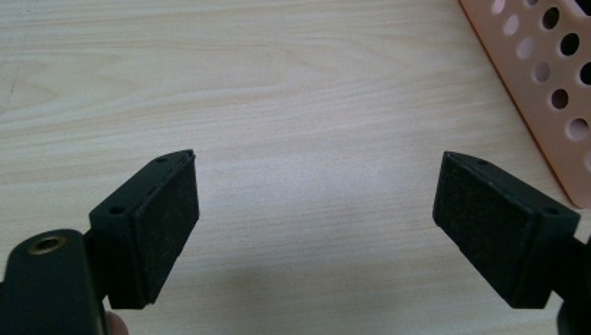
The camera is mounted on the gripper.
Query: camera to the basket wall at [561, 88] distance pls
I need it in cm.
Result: 13.7cm
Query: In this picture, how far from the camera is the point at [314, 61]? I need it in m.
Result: 0.174m
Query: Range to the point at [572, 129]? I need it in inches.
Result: 5.3in
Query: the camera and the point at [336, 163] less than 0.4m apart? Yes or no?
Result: yes
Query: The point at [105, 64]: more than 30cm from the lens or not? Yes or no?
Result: no
